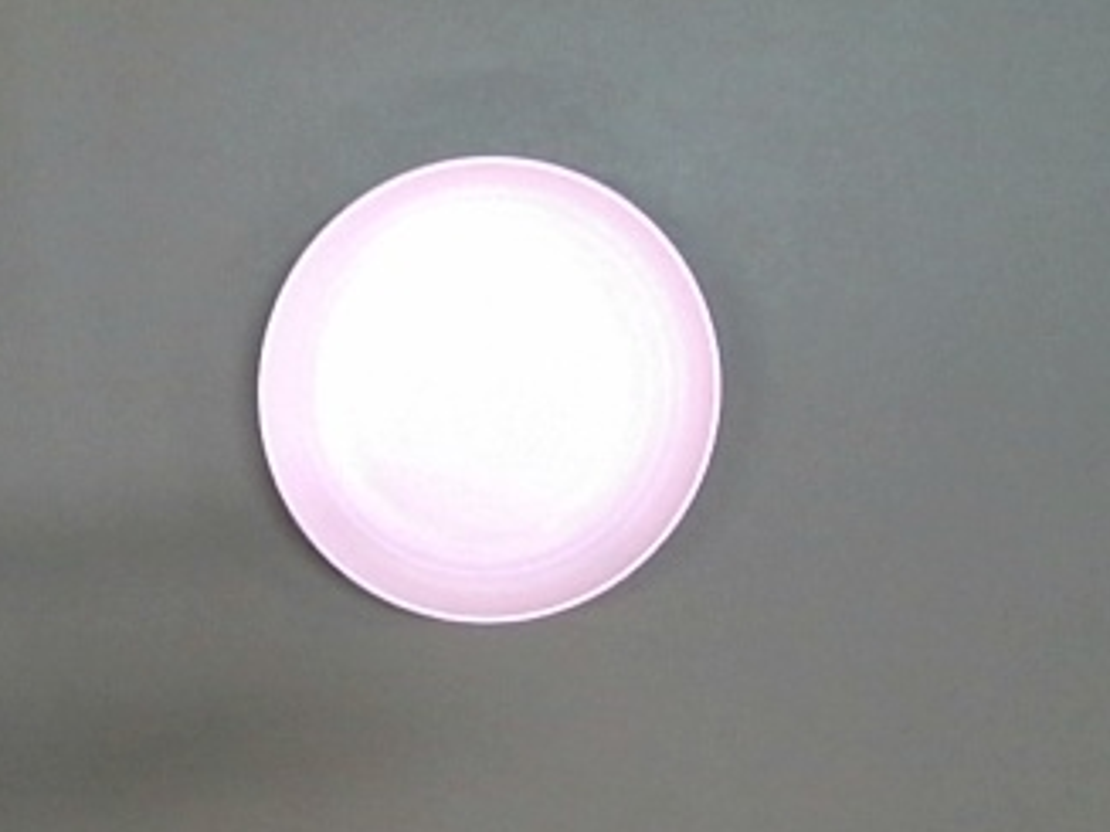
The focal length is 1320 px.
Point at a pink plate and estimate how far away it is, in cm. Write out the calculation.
Position in the image: (487, 385)
Endpoints: (488, 157), (488, 623)
Span in pixels = 623 − 157 = 466 px
Real span ≈ 19.9 cm
Distance = focal length × real span ÷ span in pixels = 1320 × 19.9 ÷ 466 = 56.4 cm
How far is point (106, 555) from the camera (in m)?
0.590
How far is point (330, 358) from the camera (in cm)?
56.5
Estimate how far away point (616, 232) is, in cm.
55.7
